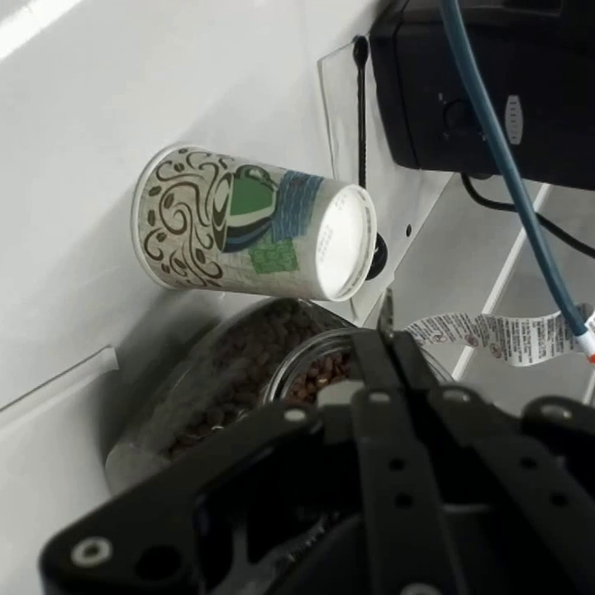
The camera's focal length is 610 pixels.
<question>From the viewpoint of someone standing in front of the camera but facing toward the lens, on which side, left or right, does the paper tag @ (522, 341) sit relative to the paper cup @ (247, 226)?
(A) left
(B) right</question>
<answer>A</answer>
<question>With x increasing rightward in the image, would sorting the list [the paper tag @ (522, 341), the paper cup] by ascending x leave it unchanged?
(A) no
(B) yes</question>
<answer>A</answer>
